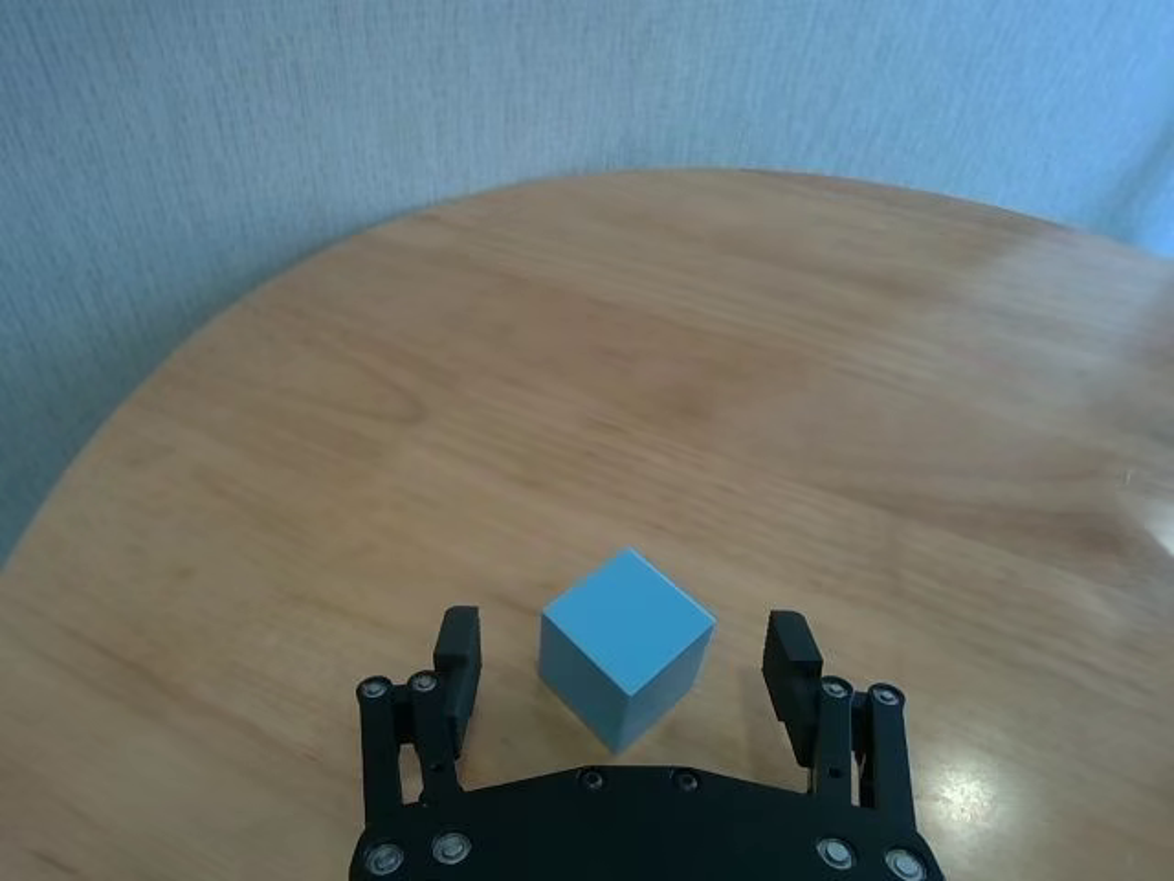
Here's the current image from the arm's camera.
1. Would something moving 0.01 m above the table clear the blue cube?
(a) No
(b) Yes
(a)
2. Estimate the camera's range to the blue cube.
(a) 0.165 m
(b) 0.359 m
(a)
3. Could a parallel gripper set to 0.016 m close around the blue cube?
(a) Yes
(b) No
(b)
